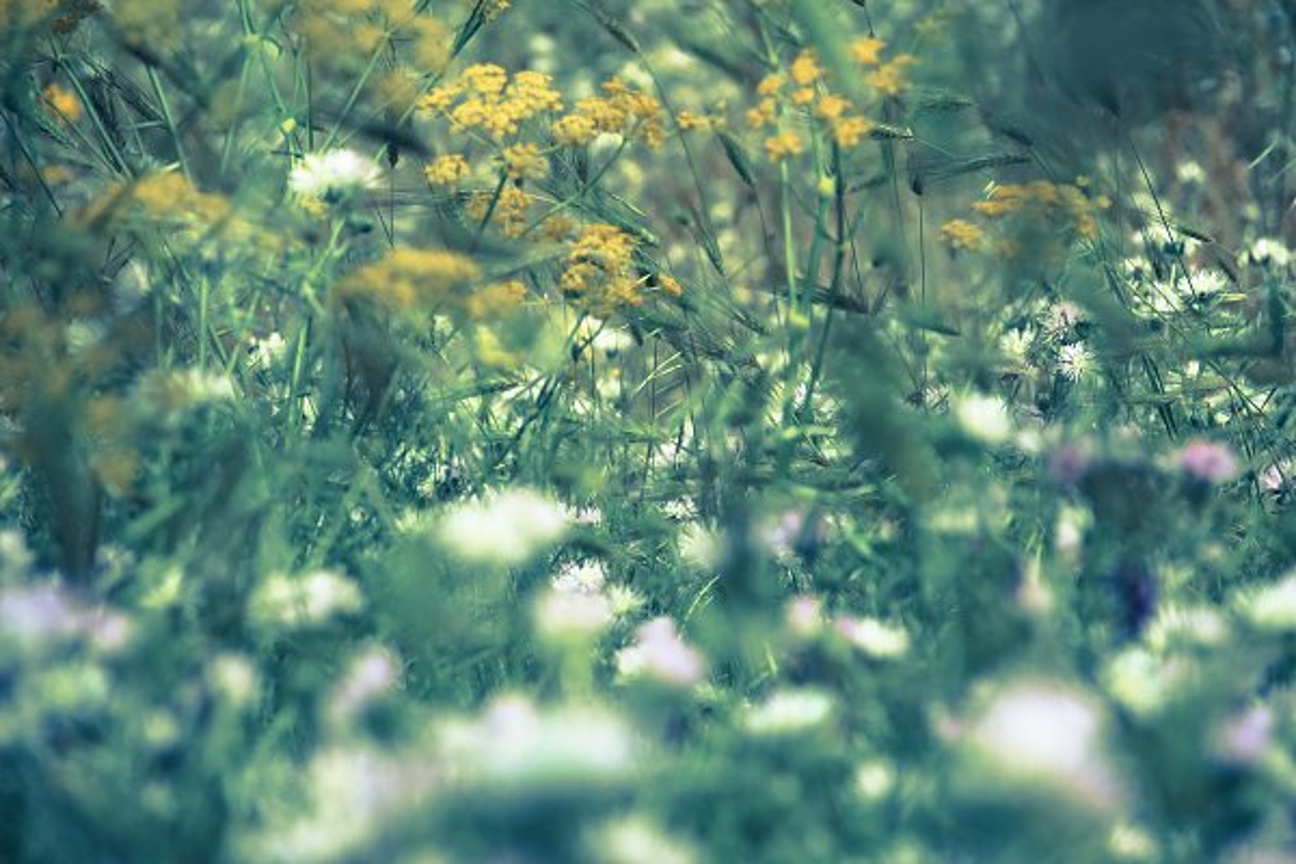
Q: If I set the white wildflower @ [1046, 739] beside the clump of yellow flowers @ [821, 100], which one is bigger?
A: The clump of yellow flowers.
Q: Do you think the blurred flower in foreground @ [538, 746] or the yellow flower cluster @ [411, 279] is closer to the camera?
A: The blurred flower in foreground.
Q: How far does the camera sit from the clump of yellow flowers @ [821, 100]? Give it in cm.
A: 114.5 cm.
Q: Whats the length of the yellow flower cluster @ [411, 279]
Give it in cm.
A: 6.6 cm.
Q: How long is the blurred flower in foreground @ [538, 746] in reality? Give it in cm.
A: 6.0 cm.
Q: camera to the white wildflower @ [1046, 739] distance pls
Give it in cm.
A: 76.5 cm.
